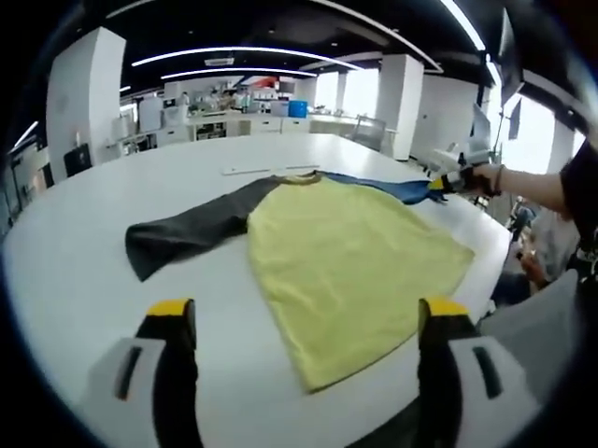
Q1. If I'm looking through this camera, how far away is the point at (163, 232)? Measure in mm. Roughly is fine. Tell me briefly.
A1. Approximately 245 mm.

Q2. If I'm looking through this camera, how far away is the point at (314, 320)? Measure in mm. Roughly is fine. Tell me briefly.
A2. Approximately 184 mm.

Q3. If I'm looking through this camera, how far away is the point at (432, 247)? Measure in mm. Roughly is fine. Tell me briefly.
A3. Approximately 300 mm.

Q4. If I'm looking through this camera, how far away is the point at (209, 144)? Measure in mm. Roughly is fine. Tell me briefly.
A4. Approximately 826 mm.

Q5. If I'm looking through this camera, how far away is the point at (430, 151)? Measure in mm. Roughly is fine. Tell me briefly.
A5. Approximately 3977 mm.

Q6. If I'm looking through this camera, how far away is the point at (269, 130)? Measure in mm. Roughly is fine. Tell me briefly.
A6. Approximately 2252 mm.

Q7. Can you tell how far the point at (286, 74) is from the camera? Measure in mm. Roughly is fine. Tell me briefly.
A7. Estimated at 5312 mm.

